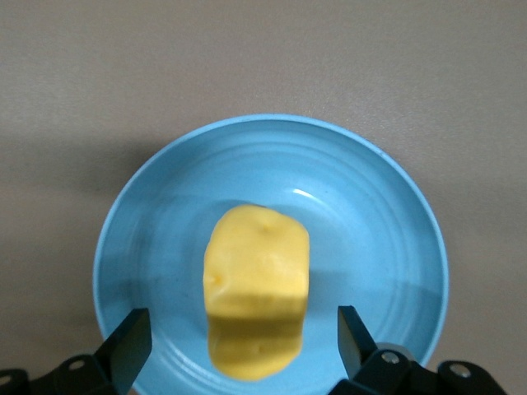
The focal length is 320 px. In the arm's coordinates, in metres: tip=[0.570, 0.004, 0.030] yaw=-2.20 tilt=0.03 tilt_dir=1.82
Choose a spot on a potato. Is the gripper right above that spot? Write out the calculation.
Potato: at (257, 281)
Going straight down, the gripper lands at: (244, 314)
Gap right in the image ≈ 0.008 m
Gap up in the image ≈ 0.025 m
Image right, in the arm's axes = (cos(yaw), sin(yaw)) = (cos(-2.20), sin(-2.20)) = (-0.589, -0.808)
Image up, in the arm's axes = (-sin(yaw), cos(yaw)) = (0.808, -0.589)
Move = gap right × image right + gap up × image up = 0.008 × (-0.589, -0.808) + 0.025 × (0.808, -0.589) = (0.015, -0.021) m
Target = tip + move = (0.570, 0.004) + (0.015, -0.021) = (0.585, -0.017) m
Length of the move = √(0.015² + (-0.021)²) = 0.026 m
Lined up (within 0.02 m)? 0.026 ≥ 0.02, so no
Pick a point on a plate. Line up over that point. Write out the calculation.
Plate: at (370, 214)
Going straight down, the gripper lands at: (244, 314)
Gap right in the image ≈ 0.071 m
Gap up in the image ≈ 0.047 m
Image right, in the arm's axes = (cos(yaw), sin(yaw)) = (cos(-2.20), sin(-2.20)) = (-0.589, -0.808)
Image up, in the arm's axes = (-sin(yaw), cos(yaw)) = (0.808, -0.589)
Move = gap right × image right + gap up × image up = 0.071 × (-0.589, -0.808) + 0.047 × (0.808, -0.589) = (-0.004, -0.085) m
Target = tip + move = (0.570, 0.004) + (-0.004, -0.085) = (0.566, -0.081) m
Length of the move = √((-0.004)² + (-0.085)²) = 0.085 m
Lined up to begin with (within 0.02 m)? 0.085 ≥ 0.02, so no
